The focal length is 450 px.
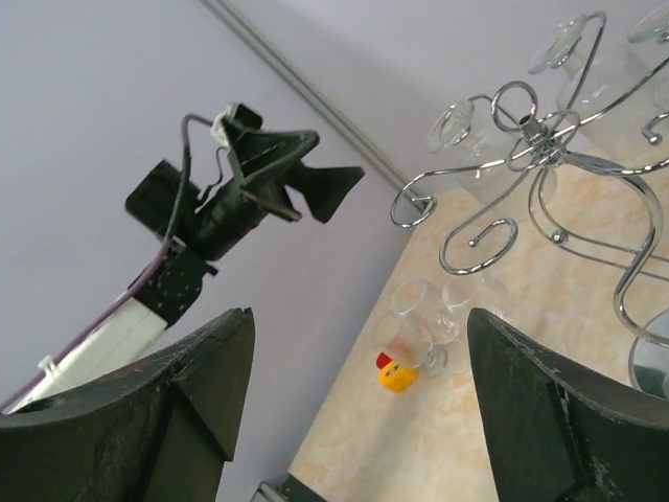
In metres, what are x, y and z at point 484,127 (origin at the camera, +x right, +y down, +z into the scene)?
(0.125, -0.103, 0.368)

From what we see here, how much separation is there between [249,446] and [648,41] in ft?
2.900

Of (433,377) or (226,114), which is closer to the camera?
(226,114)

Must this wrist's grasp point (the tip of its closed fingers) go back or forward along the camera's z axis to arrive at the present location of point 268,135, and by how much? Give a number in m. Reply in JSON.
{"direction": "forward", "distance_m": 0.302}

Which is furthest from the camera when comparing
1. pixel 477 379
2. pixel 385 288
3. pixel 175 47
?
pixel 385 288

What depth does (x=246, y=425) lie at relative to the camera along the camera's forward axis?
0.892 metres

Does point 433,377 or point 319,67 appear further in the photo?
point 319,67

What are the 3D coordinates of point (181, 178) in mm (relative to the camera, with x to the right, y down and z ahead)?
(-163, -78, 497)

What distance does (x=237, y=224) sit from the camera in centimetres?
50.1

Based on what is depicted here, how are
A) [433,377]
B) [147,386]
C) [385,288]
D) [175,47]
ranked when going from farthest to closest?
[385,288] > [175,47] > [433,377] > [147,386]

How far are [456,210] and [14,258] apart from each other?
0.806 m

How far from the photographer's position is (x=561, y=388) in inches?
3.10

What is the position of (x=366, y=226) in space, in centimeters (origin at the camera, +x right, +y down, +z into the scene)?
(7.8, -5.8, 107.9)

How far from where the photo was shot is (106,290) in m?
0.793

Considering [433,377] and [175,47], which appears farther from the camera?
[175,47]

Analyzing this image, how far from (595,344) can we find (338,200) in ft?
1.186

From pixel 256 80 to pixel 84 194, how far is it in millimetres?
408

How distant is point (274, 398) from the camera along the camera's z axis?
926mm

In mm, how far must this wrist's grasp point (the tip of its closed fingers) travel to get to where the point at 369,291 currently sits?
923

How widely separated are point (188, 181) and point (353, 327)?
625 millimetres

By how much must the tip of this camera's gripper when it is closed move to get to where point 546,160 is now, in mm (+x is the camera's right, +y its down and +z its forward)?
(132, -81, 140)

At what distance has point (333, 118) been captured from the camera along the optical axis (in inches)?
40.56

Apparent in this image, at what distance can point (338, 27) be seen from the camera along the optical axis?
0.839 metres

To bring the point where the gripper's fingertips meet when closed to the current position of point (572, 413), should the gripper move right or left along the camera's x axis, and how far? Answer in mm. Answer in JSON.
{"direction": "right", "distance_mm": 32}

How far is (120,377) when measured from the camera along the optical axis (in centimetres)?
9.1

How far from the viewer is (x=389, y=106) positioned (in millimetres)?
938

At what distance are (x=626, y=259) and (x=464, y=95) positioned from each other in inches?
16.39
